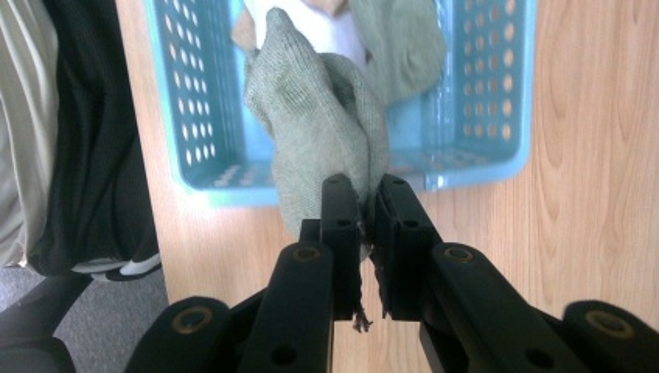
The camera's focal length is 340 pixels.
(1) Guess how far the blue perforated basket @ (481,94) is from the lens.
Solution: Roughly 23.6cm.
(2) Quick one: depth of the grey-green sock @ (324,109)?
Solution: Roughly 9.9cm.
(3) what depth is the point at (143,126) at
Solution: Roughly 26.0cm.
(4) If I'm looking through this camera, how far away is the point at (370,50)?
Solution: Roughly 22.7cm.
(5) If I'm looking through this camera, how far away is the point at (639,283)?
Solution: Roughly 33.5cm.
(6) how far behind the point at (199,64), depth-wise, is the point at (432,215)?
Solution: Roughly 6.5cm.
